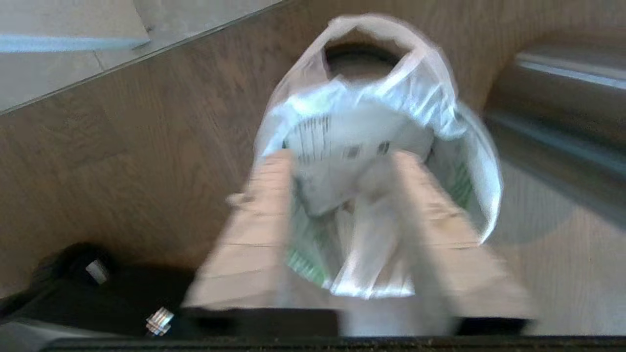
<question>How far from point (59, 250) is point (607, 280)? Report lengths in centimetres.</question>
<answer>115.2</answer>
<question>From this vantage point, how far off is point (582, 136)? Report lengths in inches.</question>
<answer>15.0</answer>
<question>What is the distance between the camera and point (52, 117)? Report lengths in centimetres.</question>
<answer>54.5</answer>
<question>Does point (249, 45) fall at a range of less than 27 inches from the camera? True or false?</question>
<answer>true</answer>
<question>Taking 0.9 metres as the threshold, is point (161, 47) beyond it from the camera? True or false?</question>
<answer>false</answer>
